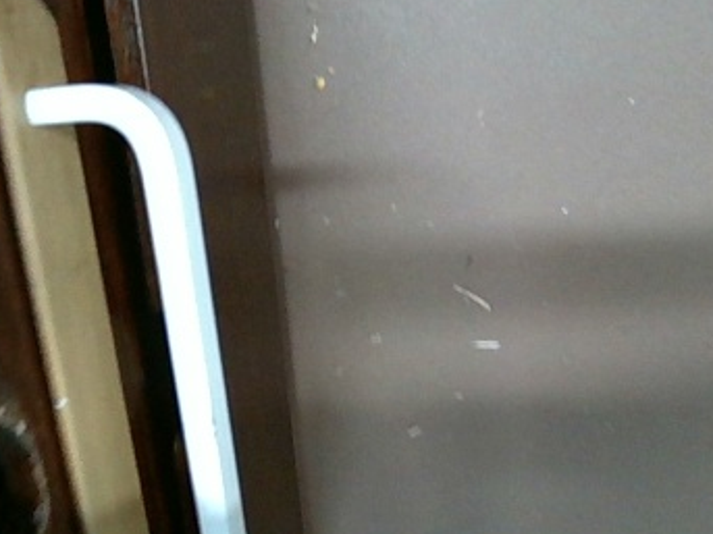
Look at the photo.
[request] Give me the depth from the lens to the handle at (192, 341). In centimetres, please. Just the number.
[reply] 18.0
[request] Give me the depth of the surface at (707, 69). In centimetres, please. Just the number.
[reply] 29.7
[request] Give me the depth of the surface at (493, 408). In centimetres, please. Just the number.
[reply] 34.1
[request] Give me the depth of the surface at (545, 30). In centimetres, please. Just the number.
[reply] 30.3
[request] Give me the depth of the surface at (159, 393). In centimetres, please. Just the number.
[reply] 22.3
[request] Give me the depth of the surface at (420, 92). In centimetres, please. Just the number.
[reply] 31.5
